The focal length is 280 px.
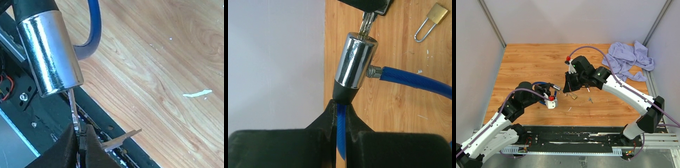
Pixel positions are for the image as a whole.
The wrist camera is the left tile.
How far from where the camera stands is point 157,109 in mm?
368

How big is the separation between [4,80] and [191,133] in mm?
325

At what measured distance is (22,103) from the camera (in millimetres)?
474

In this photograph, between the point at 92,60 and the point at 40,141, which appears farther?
the point at 40,141

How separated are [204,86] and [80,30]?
0.185 metres

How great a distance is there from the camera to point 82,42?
40.3cm

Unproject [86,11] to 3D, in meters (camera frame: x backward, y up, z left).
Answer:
(-0.391, 0.101, 0.036)

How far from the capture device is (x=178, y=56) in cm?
34.4

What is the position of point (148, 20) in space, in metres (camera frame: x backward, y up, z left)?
(-0.353, 0.079, -0.045)

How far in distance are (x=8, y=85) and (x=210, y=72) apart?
1.085ft

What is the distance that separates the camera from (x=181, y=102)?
352mm

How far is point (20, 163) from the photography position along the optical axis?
510 millimetres

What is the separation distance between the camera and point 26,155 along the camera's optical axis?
1.632 ft

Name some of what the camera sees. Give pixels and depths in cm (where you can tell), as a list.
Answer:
- key (73, 111)
- chrome cylinder (48, 55): 13.2 cm

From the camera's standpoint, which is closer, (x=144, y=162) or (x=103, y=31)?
(x=103, y=31)

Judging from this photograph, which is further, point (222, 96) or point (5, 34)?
point (5, 34)

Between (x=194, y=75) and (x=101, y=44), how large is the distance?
132mm

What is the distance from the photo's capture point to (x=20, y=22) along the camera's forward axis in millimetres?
135
